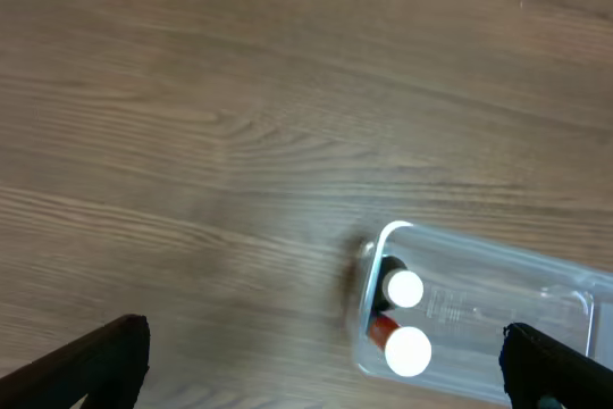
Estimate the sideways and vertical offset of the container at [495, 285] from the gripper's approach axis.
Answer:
Shift 7.9 inches right and 7.9 inches down.
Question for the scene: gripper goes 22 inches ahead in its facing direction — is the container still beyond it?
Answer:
No
